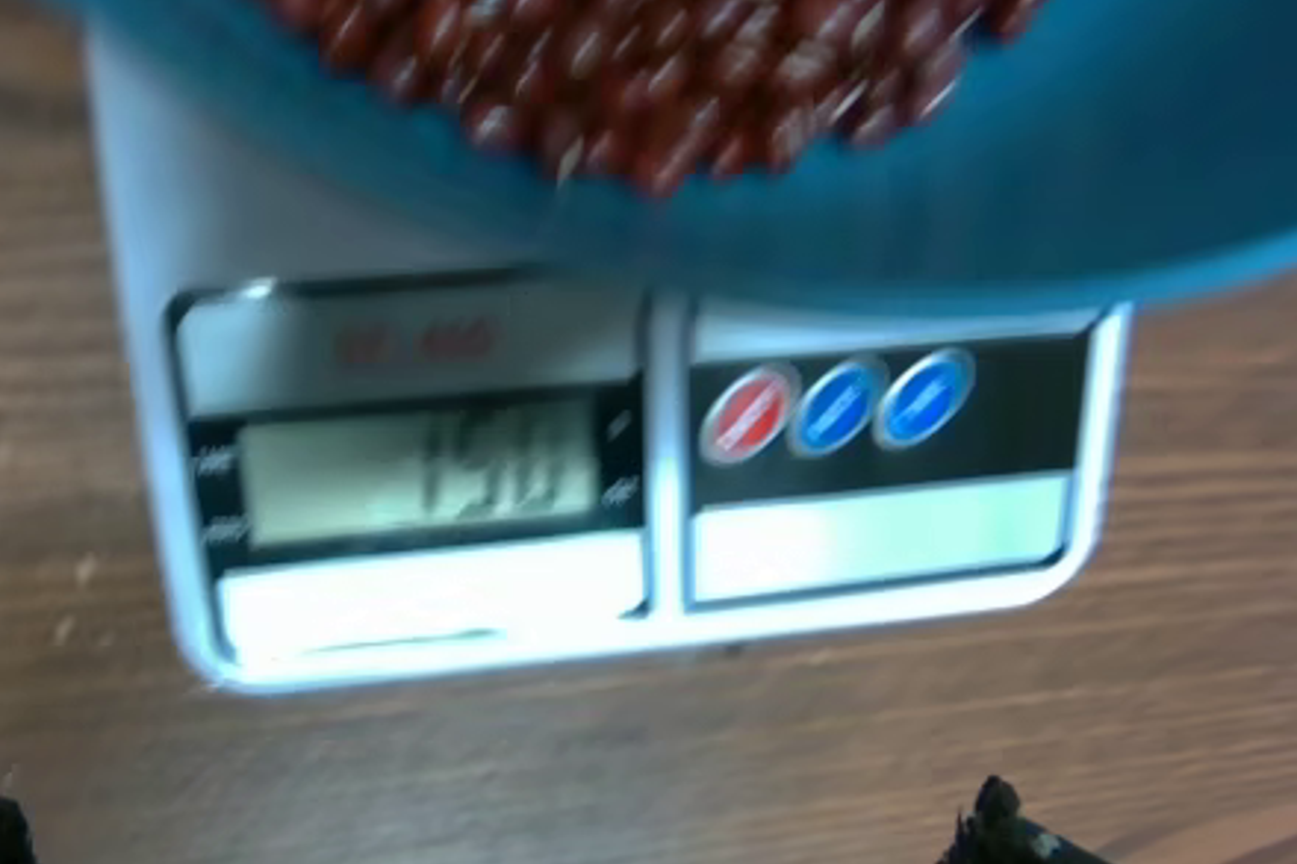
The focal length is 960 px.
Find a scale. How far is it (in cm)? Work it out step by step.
Position in the image: (502, 461)
Opposite edges: (129, 351), (1043, 596)
Span in the image = √((1043 - 129)² + (596 - 351)²) = 946 px
Physical span ≈ 15.2 cm
Distance from the camera = focal length × physical span / span in the image = 960 × 15.2 / 946 = 15.4 cm
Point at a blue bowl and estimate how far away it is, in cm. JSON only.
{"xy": [1198, 134], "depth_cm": 8.6}
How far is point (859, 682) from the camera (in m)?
0.178
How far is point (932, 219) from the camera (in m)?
0.091
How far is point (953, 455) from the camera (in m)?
0.155
